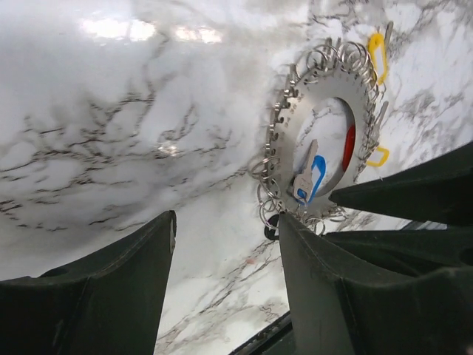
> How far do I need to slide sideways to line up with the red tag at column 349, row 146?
Best guess: 113 mm to the right.
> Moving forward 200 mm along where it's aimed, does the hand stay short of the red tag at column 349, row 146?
Nope.
